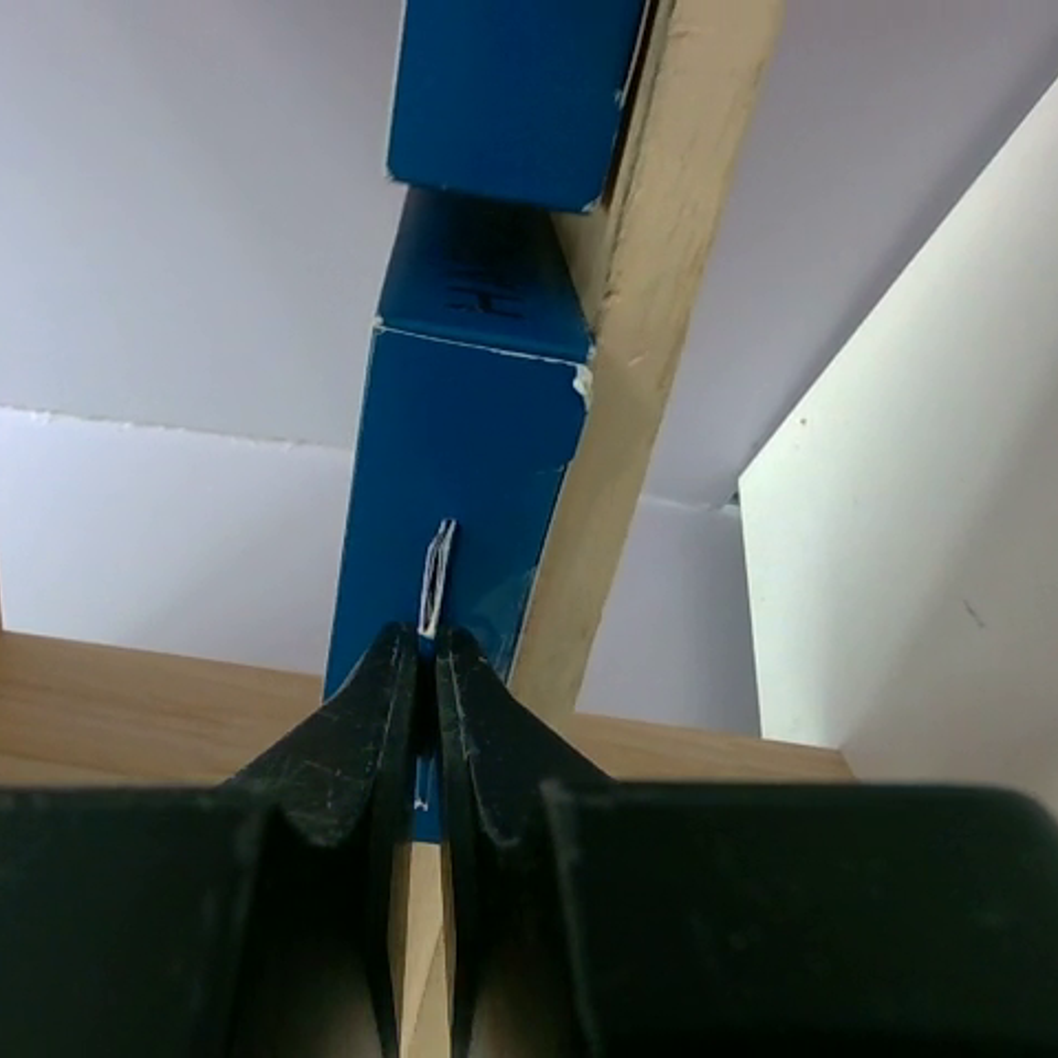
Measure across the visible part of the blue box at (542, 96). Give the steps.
Physical span ≈ 3.3 cm
Endpoints: (397, 76), (622, 108)
Apparent span = √((622 − 397)² + (108 − 76)²) = 227 px
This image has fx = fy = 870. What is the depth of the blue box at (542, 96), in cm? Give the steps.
Depth = focal length × physical span ÷ apparent span = 870 × 3.3 ÷ 227 = 12.6 cm
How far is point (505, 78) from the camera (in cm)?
12.3
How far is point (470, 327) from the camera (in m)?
0.124
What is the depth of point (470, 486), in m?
0.134
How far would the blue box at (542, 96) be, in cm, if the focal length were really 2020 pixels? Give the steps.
Depth = focal length × physical span ÷ apparent span = 2020 × 3.3 ÷ 227 = 29.4 cm
